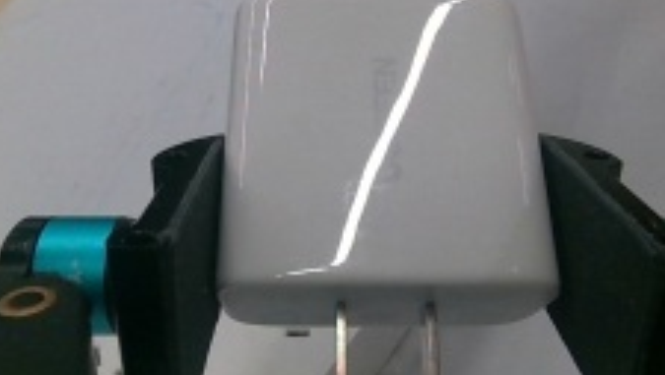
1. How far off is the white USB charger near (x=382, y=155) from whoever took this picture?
8.7 cm
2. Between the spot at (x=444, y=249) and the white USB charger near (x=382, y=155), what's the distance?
1.5 cm
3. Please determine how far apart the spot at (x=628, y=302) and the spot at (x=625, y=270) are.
0.4 cm
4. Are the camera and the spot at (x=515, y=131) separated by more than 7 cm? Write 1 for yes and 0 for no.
1
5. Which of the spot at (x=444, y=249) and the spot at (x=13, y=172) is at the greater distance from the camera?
the spot at (x=13, y=172)
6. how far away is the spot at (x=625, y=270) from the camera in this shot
7.2 cm
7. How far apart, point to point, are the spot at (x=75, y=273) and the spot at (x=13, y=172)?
29.2 cm
